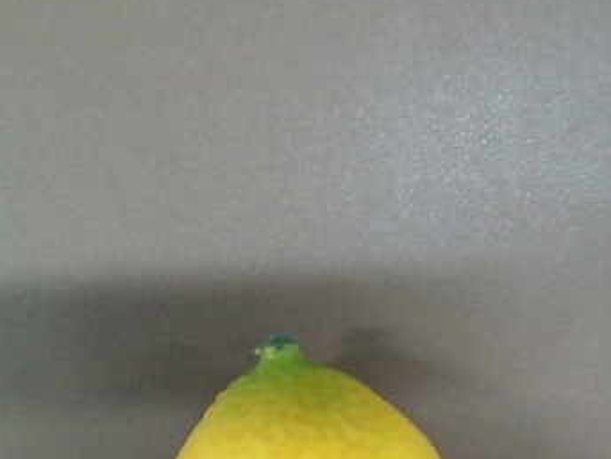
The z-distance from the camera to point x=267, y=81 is 0.166 m.
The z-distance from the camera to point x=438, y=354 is 0.162 m.
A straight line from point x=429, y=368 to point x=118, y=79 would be 0.100 m long.
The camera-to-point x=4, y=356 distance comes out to 0.173 m.
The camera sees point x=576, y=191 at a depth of 0.159 m.
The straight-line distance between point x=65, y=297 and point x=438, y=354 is 0.089 m.
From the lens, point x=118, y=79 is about 0.170 m away.
